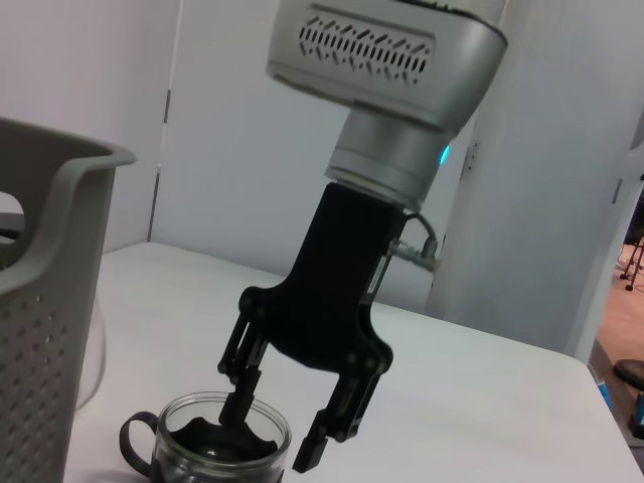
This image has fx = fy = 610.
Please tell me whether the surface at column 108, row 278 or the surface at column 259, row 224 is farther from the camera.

surface at column 259, row 224

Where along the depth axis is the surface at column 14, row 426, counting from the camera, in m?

0.238

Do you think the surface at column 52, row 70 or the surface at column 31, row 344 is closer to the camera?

surface at column 31, row 344

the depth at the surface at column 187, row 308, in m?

0.642

